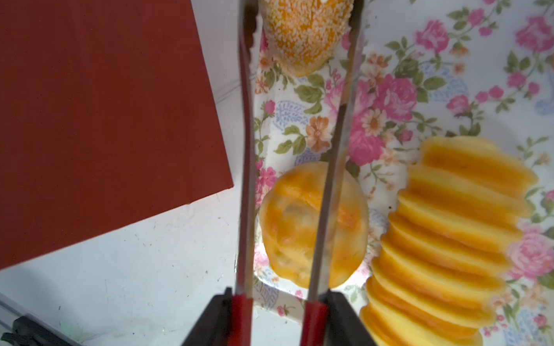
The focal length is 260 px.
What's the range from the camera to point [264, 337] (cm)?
24.4
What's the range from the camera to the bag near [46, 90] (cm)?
10.7
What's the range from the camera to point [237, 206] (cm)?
23.7
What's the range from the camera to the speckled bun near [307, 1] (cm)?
14.6
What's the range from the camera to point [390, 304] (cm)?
16.6
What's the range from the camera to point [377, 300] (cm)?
17.1
